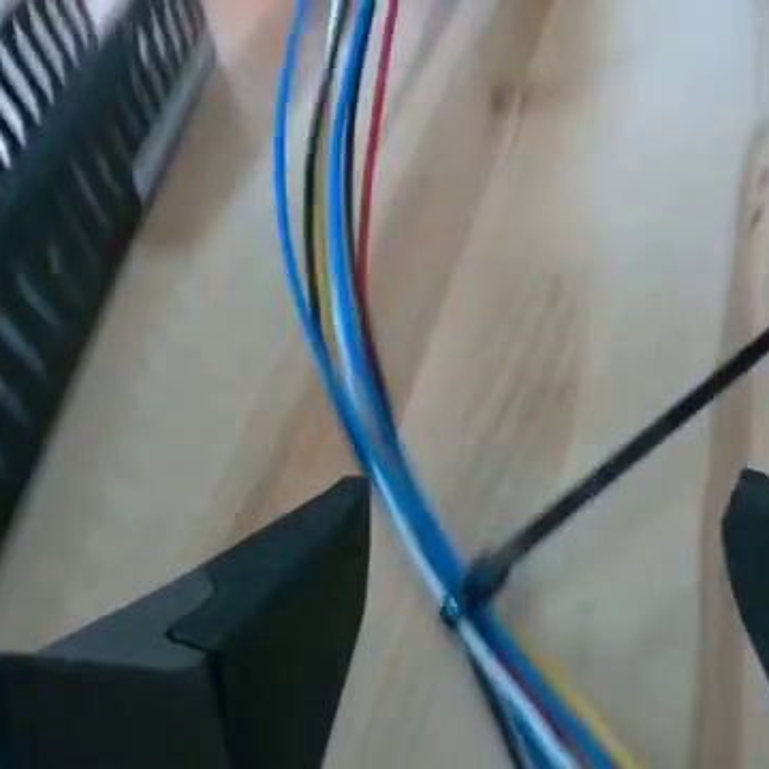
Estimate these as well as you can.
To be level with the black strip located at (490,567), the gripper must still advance 4.1 centimetres.
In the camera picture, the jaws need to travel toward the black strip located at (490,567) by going down.
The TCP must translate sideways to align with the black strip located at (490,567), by 0.8 centimetres left.
